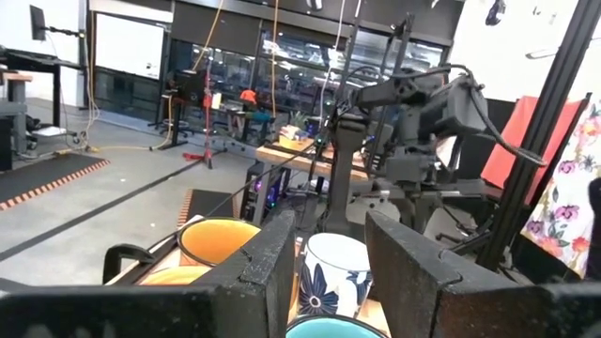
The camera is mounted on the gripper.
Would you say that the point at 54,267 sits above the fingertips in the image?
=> No.
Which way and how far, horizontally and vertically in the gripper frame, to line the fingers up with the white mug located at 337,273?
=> Right by 2.5 cm, then down by 15.6 cm.
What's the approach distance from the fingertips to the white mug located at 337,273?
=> 16.9 cm.
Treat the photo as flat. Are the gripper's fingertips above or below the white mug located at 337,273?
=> Above.
